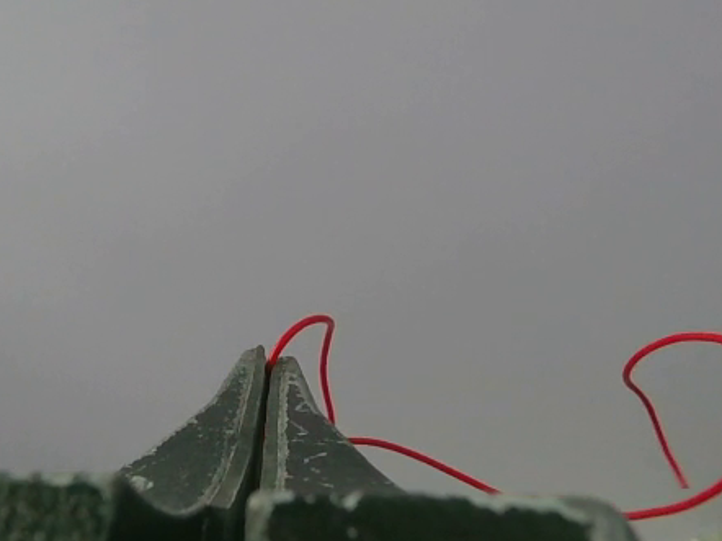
**Is pixel [249, 404] further back in the scene than pixel [427, 31]?
A: Yes
B: No**
B

**Is pixel [445, 41] further back in the scene than pixel [271, 523]?
A: No
B: Yes**
B

**Is pixel [245, 54] further back in the scene than pixel [332, 352]?
A: No
B: Yes**
A

